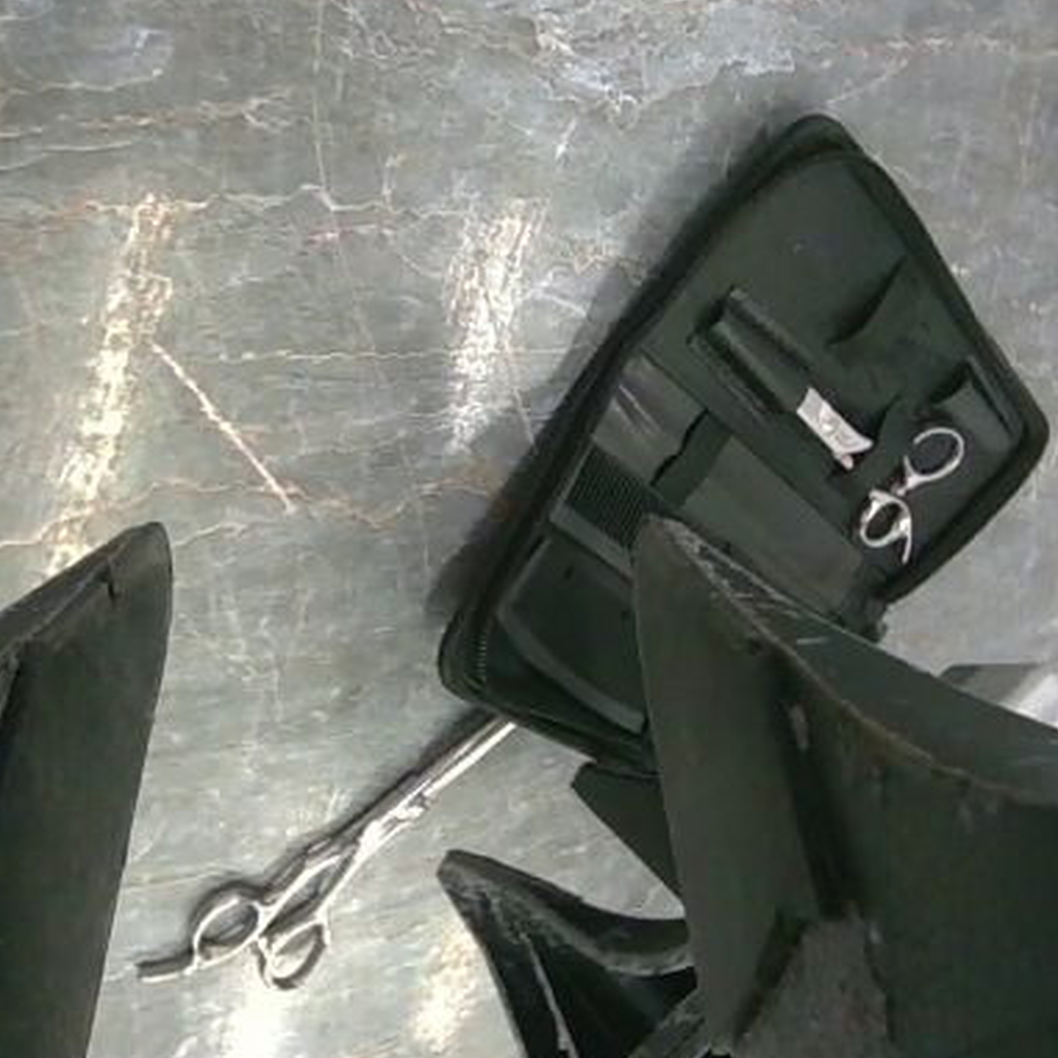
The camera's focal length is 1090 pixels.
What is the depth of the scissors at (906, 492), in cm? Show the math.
Physical size ~ 5.5 cm
Endpoints: (876, 547), (944, 426)
Apparent size = sqrt((944 - 876)**2 + (547 - 426)**2) = 139 px
Depth = focal length * physical size / apparent size = 1090 * 5.5 / 139 = 43.1 cm
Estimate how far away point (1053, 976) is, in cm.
5.7
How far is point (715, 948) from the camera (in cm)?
11.2
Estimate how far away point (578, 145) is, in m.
0.309
